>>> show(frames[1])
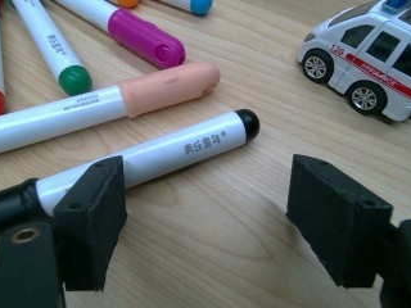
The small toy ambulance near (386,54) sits 12.0 cm from the camera.
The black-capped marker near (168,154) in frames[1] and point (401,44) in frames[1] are 10.1 cm apart.
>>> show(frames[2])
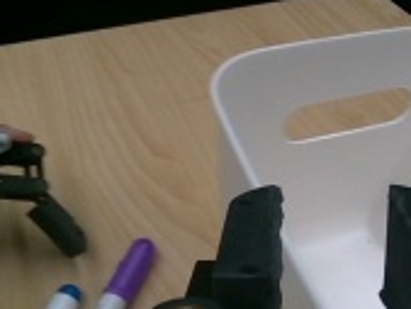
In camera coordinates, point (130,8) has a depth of 104.5 cm.
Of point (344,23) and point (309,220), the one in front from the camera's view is point (309,220).
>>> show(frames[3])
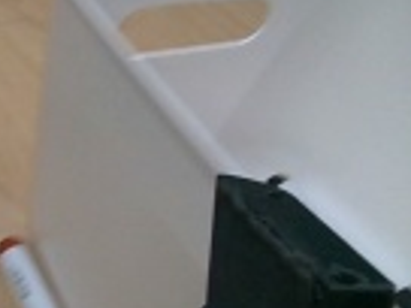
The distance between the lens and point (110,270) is 23.1 cm.
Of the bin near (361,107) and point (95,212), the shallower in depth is point (95,212).
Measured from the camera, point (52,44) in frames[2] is 55.4 cm away.
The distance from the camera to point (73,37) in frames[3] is 21.3 cm.
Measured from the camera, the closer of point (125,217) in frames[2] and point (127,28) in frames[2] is point (125,217) in frames[2].
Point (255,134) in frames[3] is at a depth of 38.0 cm.
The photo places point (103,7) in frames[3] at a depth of 27.3 cm.
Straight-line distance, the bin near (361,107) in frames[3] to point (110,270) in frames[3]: 17.6 cm.
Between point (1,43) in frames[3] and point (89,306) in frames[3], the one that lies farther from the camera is point (1,43) in frames[3].
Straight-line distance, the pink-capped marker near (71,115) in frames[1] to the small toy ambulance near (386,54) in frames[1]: 13.4 cm.
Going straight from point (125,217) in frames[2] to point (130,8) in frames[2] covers 74.3 cm.
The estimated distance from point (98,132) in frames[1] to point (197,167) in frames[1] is 4.9 cm.
